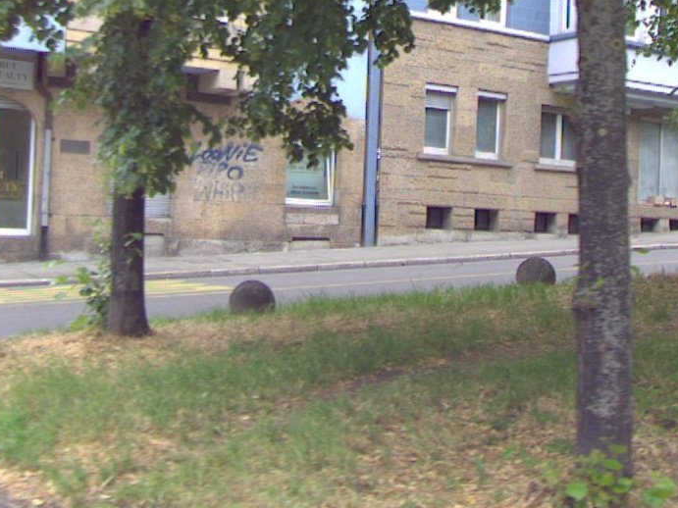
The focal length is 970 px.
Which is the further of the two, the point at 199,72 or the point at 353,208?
the point at 353,208

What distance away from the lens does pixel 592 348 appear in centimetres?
401

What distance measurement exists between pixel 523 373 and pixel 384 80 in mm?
16500

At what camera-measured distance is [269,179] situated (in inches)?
808

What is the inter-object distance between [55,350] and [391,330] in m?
2.69

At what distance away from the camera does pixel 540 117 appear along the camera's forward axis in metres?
25.6

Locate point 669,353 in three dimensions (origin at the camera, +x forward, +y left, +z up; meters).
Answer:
(6.99, -2.31, -0.66)

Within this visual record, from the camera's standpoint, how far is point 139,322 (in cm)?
978

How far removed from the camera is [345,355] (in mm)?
7008

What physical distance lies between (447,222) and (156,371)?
1732 cm

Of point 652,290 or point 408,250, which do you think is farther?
point 408,250

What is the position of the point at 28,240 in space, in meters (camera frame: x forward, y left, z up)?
(17.67, 5.77, 0.23)

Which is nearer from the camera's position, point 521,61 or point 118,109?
point 118,109

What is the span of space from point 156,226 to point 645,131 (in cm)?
1548

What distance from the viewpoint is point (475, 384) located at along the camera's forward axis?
5878 mm

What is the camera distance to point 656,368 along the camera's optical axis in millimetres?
6513

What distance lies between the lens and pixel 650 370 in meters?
6.46

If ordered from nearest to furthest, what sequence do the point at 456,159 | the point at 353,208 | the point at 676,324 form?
the point at 676,324 < the point at 353,208 < the point at 456,159

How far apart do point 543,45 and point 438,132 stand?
3788 mm

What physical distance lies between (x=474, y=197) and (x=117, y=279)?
16805 mm

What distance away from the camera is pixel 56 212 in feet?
58.7

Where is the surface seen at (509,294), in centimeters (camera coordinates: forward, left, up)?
(1026, -177, -41)

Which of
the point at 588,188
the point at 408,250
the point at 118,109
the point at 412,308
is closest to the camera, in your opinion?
the point at 588,188
